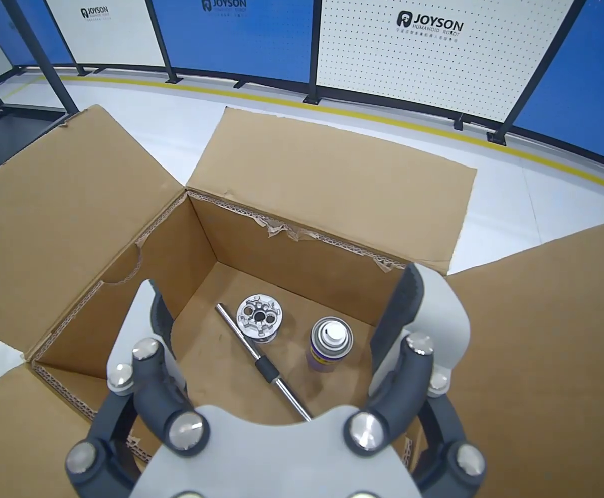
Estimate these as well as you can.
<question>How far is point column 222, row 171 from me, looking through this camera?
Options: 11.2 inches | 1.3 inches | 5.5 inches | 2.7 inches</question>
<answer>11.2 inches</answer>
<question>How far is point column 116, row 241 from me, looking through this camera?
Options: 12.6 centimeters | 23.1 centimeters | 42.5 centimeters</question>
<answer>23.1 centimeters</answer>
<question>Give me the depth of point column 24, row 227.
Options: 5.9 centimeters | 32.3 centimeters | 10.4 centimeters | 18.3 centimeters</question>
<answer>18.3 centimeters</answer>
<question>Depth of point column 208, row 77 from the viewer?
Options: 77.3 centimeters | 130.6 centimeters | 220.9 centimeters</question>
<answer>220.9 centimeters</answer>
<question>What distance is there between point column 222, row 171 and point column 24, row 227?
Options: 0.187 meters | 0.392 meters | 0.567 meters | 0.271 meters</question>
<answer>0.187 meters</answer>
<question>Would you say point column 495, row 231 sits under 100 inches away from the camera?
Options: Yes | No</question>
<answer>Yes</answer>
